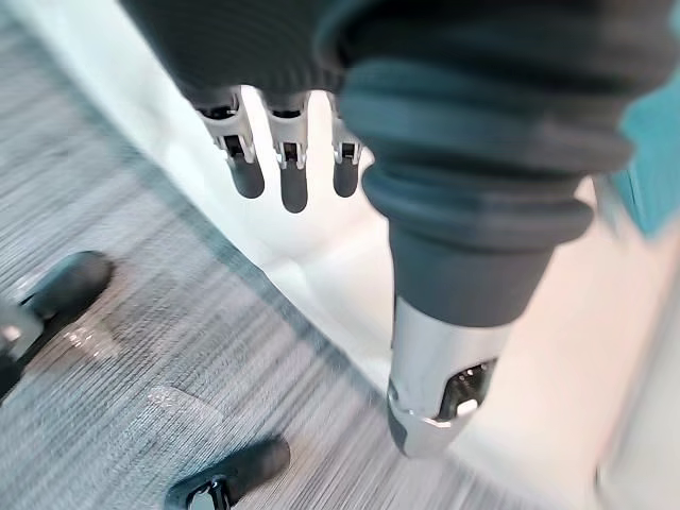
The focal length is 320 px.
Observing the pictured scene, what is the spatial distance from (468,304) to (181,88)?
0.09 metres

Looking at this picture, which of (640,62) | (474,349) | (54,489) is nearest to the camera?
(640,62)

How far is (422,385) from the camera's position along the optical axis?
7.7 cm

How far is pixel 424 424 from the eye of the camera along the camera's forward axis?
3.28 inches

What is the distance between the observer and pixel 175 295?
575mm

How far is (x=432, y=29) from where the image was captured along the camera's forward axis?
4.9 centimetres

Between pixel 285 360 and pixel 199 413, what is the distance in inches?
6.64

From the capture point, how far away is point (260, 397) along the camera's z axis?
1.975 ft

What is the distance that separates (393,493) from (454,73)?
2.663 ft

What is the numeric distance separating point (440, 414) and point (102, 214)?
668 mm

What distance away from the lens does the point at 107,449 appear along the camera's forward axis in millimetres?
510

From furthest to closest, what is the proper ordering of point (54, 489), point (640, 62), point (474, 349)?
point (54, 489) → point (474, 349) → point (640, 62)

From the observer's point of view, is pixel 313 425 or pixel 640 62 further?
pixel 313 425

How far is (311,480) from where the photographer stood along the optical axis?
0.61 metres

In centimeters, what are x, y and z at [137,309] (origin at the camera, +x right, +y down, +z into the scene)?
(-36.3, 8.0, 55.5)

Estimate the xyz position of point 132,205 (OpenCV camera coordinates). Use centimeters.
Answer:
(-38.6, -10.3, 57.5)

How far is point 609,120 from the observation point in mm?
50

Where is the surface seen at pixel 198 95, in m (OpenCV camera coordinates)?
(-0.043, -0.048, 0.091)

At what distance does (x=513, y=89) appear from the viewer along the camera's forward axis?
0.155ft

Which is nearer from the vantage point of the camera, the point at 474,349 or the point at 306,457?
the point at 474,349

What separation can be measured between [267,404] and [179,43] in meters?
0.63

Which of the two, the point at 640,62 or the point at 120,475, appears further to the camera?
the point at 120,475

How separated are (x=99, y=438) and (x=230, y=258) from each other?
0.35 metres
